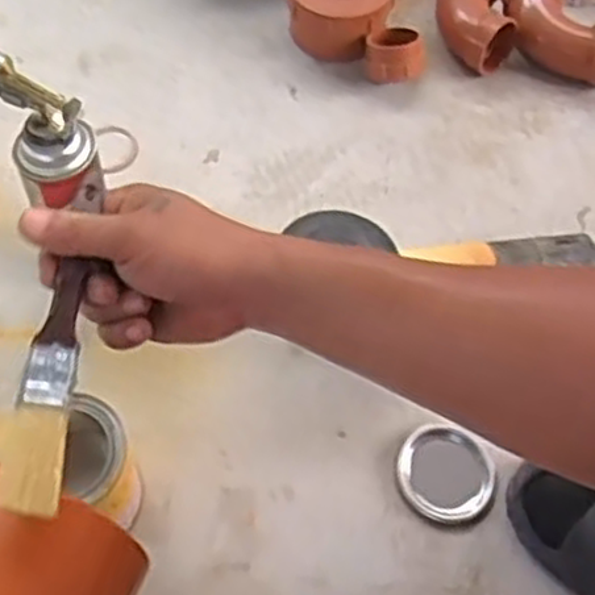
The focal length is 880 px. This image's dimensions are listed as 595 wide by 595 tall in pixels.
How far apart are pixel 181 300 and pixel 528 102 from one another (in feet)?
1.80

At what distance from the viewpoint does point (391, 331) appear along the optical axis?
0.45m

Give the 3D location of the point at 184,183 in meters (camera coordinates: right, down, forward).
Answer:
(-0.111, -0.112, 0.852)

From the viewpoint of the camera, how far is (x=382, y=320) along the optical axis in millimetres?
453

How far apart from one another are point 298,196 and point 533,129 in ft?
0.79

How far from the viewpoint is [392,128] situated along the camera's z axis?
34.24 inches

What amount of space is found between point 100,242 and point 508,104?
558 millimetres

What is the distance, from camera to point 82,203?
0.48 m

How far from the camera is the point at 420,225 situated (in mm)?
816

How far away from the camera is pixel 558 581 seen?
67.6 centimetres

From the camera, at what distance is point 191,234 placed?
17.79 inches

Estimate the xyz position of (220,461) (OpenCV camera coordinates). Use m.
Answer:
(-0.062, 0.123, 0.718)

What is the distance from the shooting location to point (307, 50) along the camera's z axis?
2.961ft

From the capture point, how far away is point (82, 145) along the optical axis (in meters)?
0.67

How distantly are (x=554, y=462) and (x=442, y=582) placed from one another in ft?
0.88

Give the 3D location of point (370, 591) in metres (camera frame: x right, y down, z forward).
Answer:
(0.049, 0.202, 0.678)

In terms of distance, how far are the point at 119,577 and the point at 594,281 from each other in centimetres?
26.8

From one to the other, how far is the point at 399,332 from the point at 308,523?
0.29 metres
